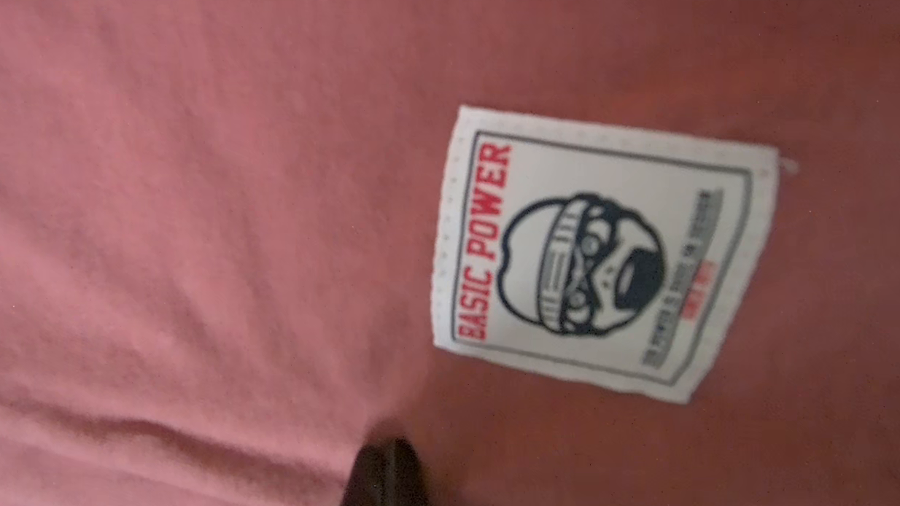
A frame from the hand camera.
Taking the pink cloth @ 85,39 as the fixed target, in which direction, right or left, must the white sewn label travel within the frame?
left
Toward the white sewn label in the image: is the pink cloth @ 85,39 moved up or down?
down
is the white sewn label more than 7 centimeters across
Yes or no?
no
